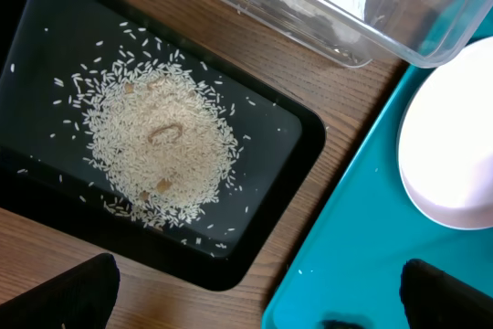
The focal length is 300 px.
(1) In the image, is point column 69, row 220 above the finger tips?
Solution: yes
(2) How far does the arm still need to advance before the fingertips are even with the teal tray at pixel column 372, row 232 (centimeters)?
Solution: approximately 18 cm
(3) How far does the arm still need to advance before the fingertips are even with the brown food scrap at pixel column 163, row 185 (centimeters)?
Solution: approximately 17 cm
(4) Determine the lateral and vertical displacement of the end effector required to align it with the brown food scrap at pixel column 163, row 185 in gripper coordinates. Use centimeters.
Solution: 9 cm left, 7 cm down
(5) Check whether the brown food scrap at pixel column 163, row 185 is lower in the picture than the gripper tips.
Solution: no
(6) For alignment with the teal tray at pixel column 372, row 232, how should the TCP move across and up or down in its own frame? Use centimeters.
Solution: 12 cm right, 13 cm down
